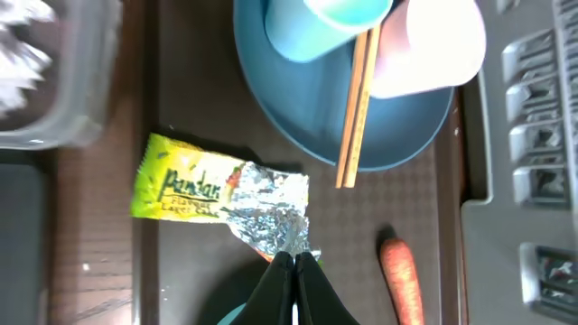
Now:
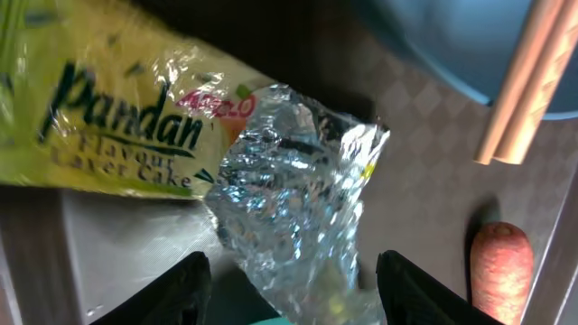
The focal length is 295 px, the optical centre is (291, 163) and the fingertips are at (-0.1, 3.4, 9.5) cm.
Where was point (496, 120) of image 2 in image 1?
[339, 167]
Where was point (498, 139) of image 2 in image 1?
[342, 175]
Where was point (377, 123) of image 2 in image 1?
[304, 173]
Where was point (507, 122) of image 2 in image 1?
[344, 167]
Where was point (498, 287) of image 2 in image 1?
[396, 276]
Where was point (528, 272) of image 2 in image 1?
[410, 262]
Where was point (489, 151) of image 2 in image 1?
[339, 181]
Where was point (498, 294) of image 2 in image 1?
[398, 281]
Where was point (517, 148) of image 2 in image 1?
[350, 178]
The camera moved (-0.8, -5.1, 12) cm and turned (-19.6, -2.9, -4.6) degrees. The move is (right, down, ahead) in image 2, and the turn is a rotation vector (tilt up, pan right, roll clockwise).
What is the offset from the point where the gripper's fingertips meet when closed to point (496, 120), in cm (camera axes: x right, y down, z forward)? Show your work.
Same point in image 1: (339, 167)
Lens distortion: small
With the camera's turn undone = (339, 167) rotated by (19.6, 2.9, 4.6) degrees = (361, 67)
Disparity in x = 361 - 496 = -135 px
Pixels from centre = 361 - 291 = 70 px
Depth = (focal length × move right - pixels from centre × move ahead) / disparity = (295 × (-0.8) - 70 × 12) / (-135) = (-236 - 840) / (-135) = -1076 / (-135) = 8.0 cm
Right of the camera = (x - centre x) × depth / focal length = (496 - 291) × 8.0 / 295 = 5.6 cm
Down from the camera = (y - centre y) × depth / focal length = (120 - 163) × 8.0 / 295 = -1.2 cm
Offset = (right, down, depth) - fingertips = (5.6, -1.2, 8.0) - (-0.1, 3.4, 9.5) = (5.7, -4.6, -1.5) cm
If I closed now, would that point be between the fingertips? no
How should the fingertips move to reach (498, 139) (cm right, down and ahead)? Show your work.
Same point in image 1: (342, 175)
Lens distortion: small
With the camera's turn undone = (342, 175) rotated by (19.6, 2.9, 4.6) degrees = (363, 76)
Disparity in x = 363 - 498 = -135 px
Pixels from centre = 363 - 291 = 72 px
Depth = (focal length × move right - pixels from centre × move ahead) / disparity = (295 × (-0.8) - 72 × 12) / (-135) = (-236 - 864) / (-135) = -1100 / (-135) = 8.1 cm
Right of the camera = (x - centre x) × depth / focal length = (498 - 291) × 8.1 / 295 = 5.7 cm
Down from the camera = (y - centre y) × depth / focal length = (139 - 163) × 8.1 / 295 = -0.7 cm
Offset = (right, down, depth) - fingertips = (5.7, -0.7, 8.1) - (-0.1, 3.4, 9.5) = (5.8, -4.1, -1.4) cm
If I closed now, would that point be between the fingertips? no
